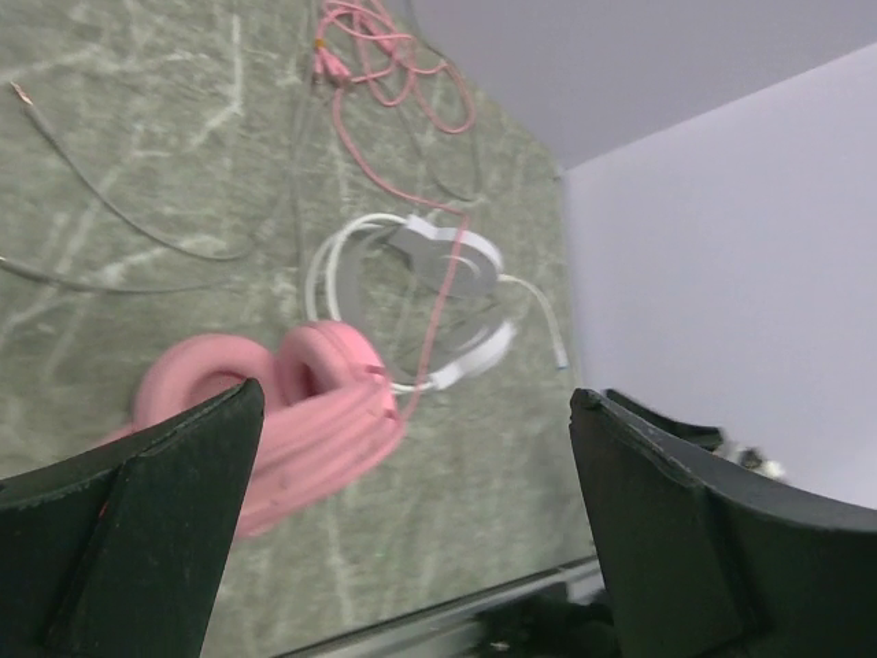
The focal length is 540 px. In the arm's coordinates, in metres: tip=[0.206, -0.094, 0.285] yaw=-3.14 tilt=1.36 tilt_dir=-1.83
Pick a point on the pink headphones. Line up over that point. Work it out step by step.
Pink headphones: at (333, 424)
Going straight down, the gripper lands at: (71, 463)
Gap right in the picture ≈ 0.063 m
Gap up in the picture ≈ 0.015 m
Picture right, in the arm's axes = (cos(yaw), sin(yaw)) = (cos(-3.14), sin(-3.14)) = (-1.000, -0.002)
Picture up, in the arm's axes = (-sin(yaw), cos(yaw)) = (0.002, -1.000)
Move = gap right × picture right + gap up × picture up = 0.063 × (-1.000, -0.002) + 0.015 × (0.002, -1.000) = (-0.063, -0.015) m
Goal = tip + move = (0.206, -0.094) + (-0.063, -0.015) = (0.143, -0.109) m
Length of the move = √((-0.063)² + (-0.015)²) = 0.065 m
Lined up to begin with (within 0.02 m)? 0.065 ≥ 0.02, so no
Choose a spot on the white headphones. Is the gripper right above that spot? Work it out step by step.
White headphones: at (476, 346)
Going straight down, the gripper lands at: (71, 463)
Gap right in the picture ≈ 0.309 m
Gap up in the picture ≈ 0.144 m
Picture right, in the arm's axes = (cos(yaw), sin(yaw)) = (cos(-3.14), sin(-3.14)) = (-1.000, -0.002)
Picture up, in the arm's axes = (-sin(yaw), cos(yaw)) = (0.002, -1.000)
Move = gap right × picture right + gap up × picture up = 0.309 × (-1.000, -0.002) + 0.144 × (0.002, -1.000) = (-0.309, -0.145) m
Goal = tip + move = (0.206, -0.094) + (-0.309, -0.145) = (-0.103, -0.239) m
Length of the move = √((-0.309)² + (-0.145)²) = 0.341 m
Lined up (within 0.02 m)? 0.341 ≥ 0.02, so no
